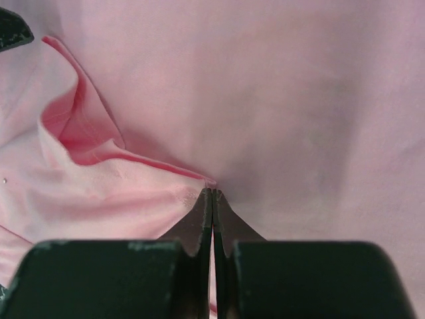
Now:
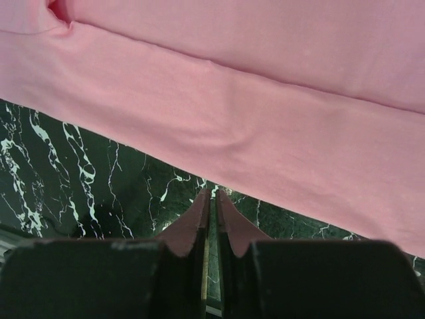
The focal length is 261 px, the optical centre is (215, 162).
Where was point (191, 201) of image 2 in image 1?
on the gripper
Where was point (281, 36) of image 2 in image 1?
out of view
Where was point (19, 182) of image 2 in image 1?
out of view
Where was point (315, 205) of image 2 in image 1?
out of view
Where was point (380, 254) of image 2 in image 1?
on the gripper
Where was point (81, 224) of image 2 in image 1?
out of view
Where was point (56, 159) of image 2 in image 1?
out of view
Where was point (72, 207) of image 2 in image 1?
out of view
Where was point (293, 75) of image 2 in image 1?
out of view
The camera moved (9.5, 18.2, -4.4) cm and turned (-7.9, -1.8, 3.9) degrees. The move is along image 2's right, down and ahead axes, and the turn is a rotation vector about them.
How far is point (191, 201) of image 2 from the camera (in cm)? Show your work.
Match in image 1: it moves with the camera, so can't triangulate
Depth by eye ~ 12.5 cm
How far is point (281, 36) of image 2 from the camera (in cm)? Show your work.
Match in image 1: out of view, so can't triangulate
Depth by eye ~ 17.7 cm
